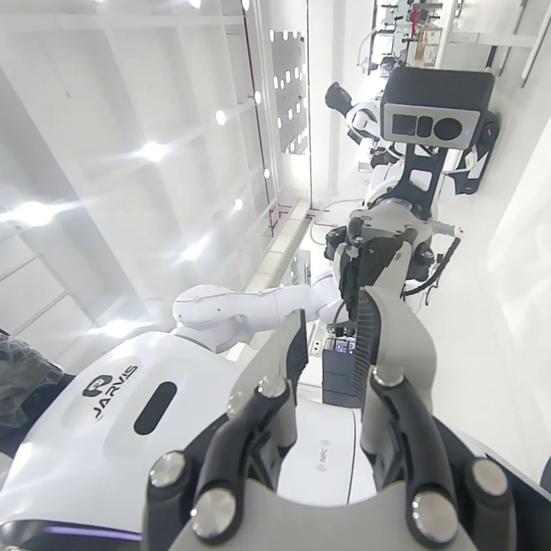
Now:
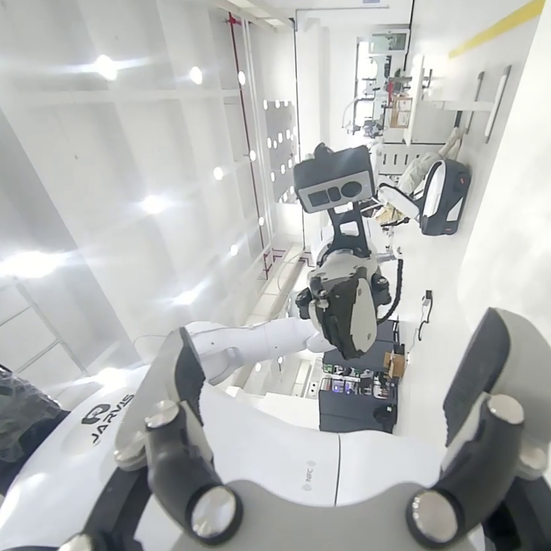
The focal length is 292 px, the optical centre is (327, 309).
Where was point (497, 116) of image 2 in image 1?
[539, 53]
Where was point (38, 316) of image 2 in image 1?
[44, 267]
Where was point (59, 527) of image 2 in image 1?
[66, 502]
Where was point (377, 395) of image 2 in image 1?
hidden
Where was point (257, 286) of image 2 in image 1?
[262, 243]
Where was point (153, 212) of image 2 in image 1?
[154, 159]
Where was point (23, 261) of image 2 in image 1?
[23, 210]
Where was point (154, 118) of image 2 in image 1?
[149, 48]
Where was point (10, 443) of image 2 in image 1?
[13, 408]
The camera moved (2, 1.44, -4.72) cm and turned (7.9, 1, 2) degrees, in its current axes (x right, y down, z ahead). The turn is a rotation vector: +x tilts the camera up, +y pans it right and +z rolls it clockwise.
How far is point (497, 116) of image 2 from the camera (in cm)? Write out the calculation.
Same point in image 1: (539, 53)
Lens distortion: small
Without the rotation = (539, 53) rotated by (-7.9, -1, -2) degrees = (503, 113)
Parallax in x = 503 - 497 = 6 px, too small to triangulate
Depth ≈ 217.7 cm
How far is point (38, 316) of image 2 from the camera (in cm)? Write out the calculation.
Same point in image 1: (44, 267)
Lens distortion: small
Without the rotation = (44, 267) rotated by (-7.9, -1, -2) degrees = (36, 317)
Parallax in x = 36 - 38 = -2 px, too small to triangulate
Depth ≈ 375.9 cm
